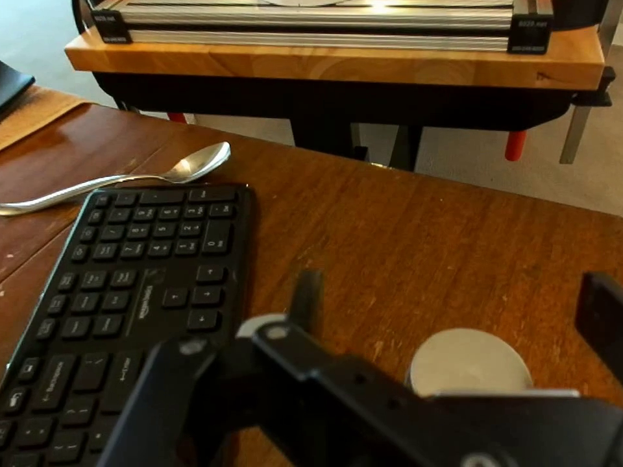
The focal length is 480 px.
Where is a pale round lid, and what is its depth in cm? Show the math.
Pixel: (469, 363)
Edge pixels: (410, 362), (522, 359)
Size in pixels = sqrt((522 - 410)**2 + (362 - 359)**2) = 112 px
Actual size ~ 4.1 cm
Depth = focal length * actual size / size in pixels = 480 * 4.1 / 112 = 17.6 cm
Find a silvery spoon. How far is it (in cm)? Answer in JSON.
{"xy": [195, 165], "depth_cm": 42.2}
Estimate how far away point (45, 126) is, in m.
0.508
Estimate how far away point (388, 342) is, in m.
0.300
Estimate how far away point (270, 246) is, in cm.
36.4
